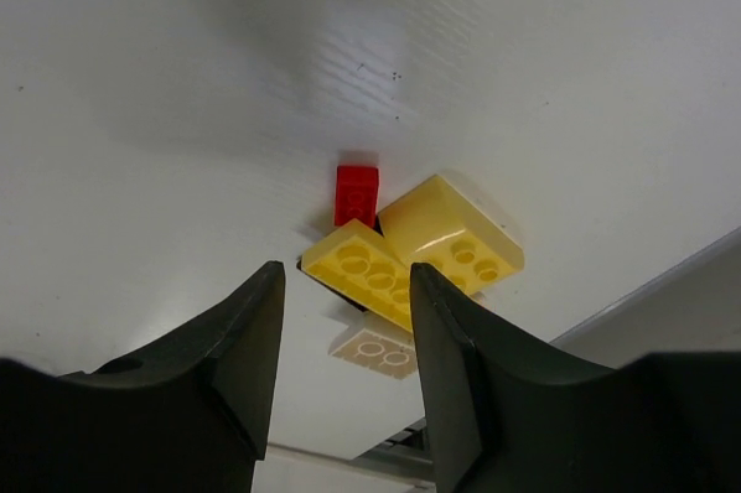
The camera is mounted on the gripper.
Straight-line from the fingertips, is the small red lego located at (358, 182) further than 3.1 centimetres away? Yes
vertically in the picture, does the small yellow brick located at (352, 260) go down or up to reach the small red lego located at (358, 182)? Up
